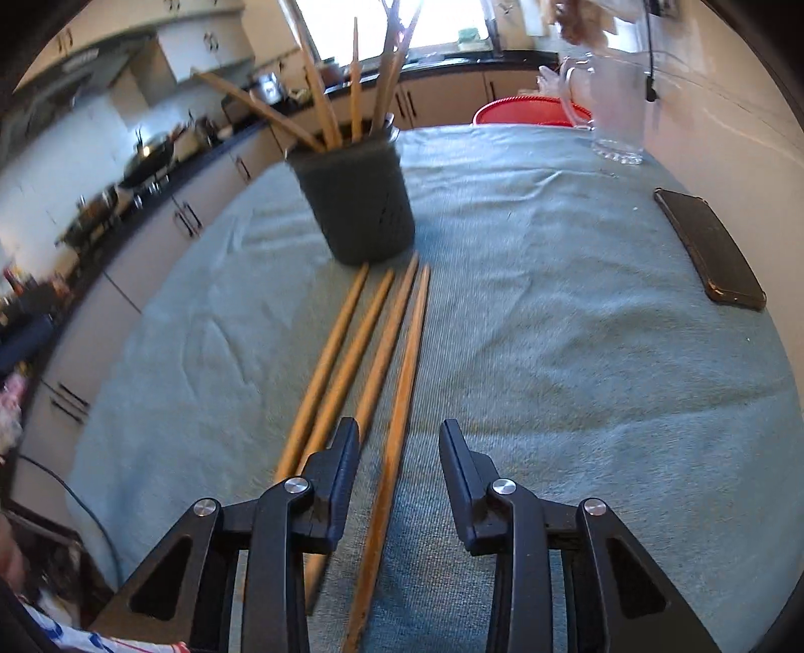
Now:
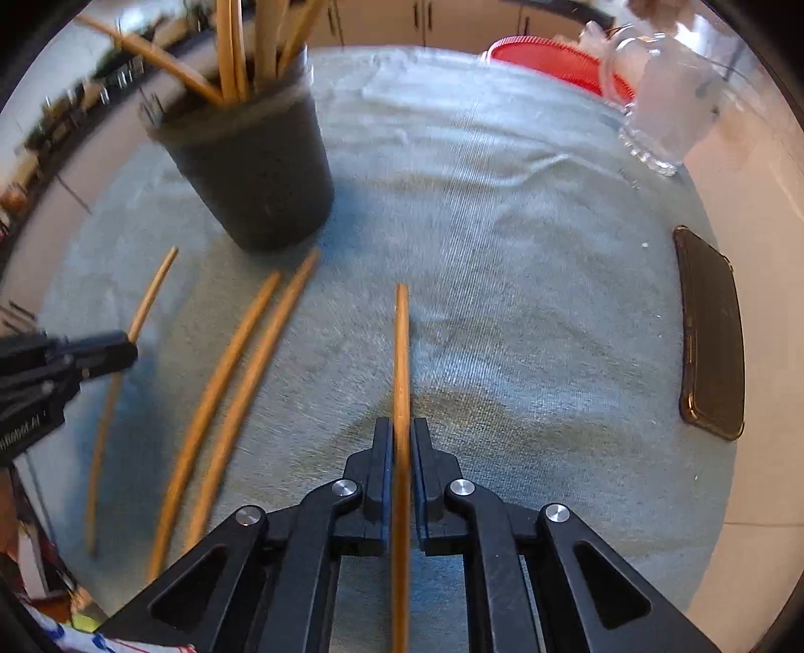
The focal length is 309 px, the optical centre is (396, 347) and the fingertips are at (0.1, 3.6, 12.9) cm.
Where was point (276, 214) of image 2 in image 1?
[378, 231]
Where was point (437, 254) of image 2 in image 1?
[501, 242]
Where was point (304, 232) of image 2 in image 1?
[403, 244]
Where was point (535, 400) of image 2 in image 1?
[603, 304]
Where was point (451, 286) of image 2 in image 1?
[519, 256]
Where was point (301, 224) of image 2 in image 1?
[402, 237]
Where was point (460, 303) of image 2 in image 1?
[528, 264]
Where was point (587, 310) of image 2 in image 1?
[612, 251]
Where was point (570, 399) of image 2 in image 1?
[625, 300]
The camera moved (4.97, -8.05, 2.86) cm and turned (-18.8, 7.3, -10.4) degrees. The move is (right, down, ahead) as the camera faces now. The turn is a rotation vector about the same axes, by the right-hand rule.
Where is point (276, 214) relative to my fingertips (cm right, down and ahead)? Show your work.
In image 1: (378, 231)
Lens distortion: large, but it mostly cancels out here
Corrected for the turn = (378, 231) rotated by (18.8, -7.3, 10.4) degrees = (367, 85)
Disparity in y = 85 - 214 = -129 px
Pixels from centre = 85 - 347 = -262 px
Depth = (focal length * move down - pixels from centre * move ahead) / disparity = (309 * (-8.05) - (-262) * 2.86) / (-129) = (-2487.45 - (-749.32)) / (-129) = -1738.13 / (-129) = 13.5 cm
Right of the camera ~ -5.9 cm
Down from the camera ~ -6.6 cm
Offset = (right, down, depth) - fingertips = (-5.9, -6.6, 13.5) - (0.1, 3.6, 12.9) = (-6.0, -10.2, 0.6) cm
Is that point where the fingertips would close? no
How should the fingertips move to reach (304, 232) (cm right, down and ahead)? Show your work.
In image 1: (403, 244)
Lens distortion: small
Corrected for the turn = (403, 244) rotated by (18.8, -7.3, 10.4) degrees = (393, 112)
Disparity in y = 112 - 232 = -120 px
Pixels from centre = 112 - 347 = -235 px
Depth = (focal length * move down - pixels from centre * move ahead) / disparity = (309 * (-8.05) - (-235) * 2.86) / (-120) = (-2487.45 - (-672.1)) / (-120) = -1815.35 / (-120) = 15.1 cm
Right of the camera ~ -4.9 cm
Down from the camera ~ -6.1 cm
Offset = (right, down, depth) - fingertips = (-4.9, -6.1, 15.1) - (0.1, 3.6, 12.9) = (-5.0, -9.7, 2.2) cm
Is that point where the fingertips would close? no
